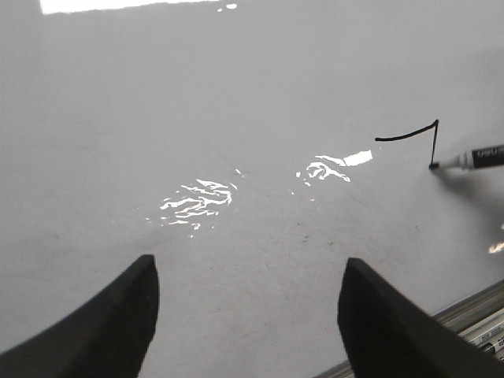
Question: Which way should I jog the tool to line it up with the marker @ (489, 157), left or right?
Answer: right

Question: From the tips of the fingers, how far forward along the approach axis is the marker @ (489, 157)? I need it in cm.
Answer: 16.9 centimeters

